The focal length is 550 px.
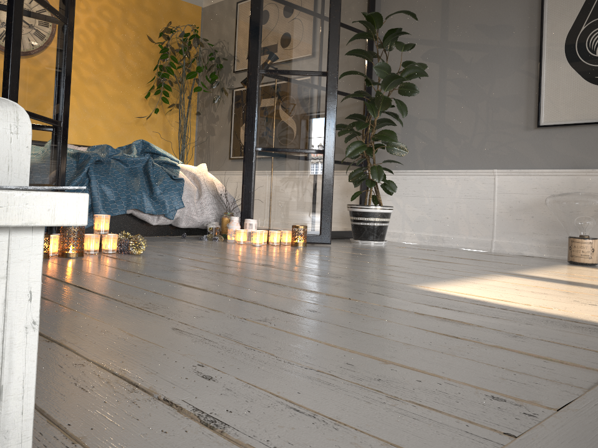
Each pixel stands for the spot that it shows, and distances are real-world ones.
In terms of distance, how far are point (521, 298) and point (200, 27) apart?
5.69 metres

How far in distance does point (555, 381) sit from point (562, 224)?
2.59m

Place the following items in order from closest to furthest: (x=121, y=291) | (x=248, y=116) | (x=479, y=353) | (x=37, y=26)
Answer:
1. (x=479, y=353)
2. (x=121, y=291)
3. (x=37, y=26)
4. (x=248, y=116)

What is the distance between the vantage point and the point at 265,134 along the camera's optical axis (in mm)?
3865

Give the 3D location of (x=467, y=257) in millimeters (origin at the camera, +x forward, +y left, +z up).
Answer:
(3534, -1072, -207)

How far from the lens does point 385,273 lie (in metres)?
2.55

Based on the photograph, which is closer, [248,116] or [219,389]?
[219,389]

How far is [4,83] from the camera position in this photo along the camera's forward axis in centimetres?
232

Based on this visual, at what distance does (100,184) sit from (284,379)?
2.87 metres

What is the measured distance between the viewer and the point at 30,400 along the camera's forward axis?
422 millimetres

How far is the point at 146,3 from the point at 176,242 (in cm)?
369

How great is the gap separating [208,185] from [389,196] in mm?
1544

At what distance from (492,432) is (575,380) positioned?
373 millimetres

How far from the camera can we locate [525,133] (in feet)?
12.7

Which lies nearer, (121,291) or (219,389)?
(219,389)

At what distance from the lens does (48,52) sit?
2673 millimetres

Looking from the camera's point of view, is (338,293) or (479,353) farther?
(338,293)

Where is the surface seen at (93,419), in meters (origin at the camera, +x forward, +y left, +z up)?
(0.80, 0.29, -0.28)

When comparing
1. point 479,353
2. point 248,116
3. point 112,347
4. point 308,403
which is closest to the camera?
point 308,403

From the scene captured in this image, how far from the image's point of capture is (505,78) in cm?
396

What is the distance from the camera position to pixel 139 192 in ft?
12.2

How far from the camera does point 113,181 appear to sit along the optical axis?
3629 mm

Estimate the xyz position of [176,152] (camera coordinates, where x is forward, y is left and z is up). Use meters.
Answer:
(6.51, 1.46, 0.85)
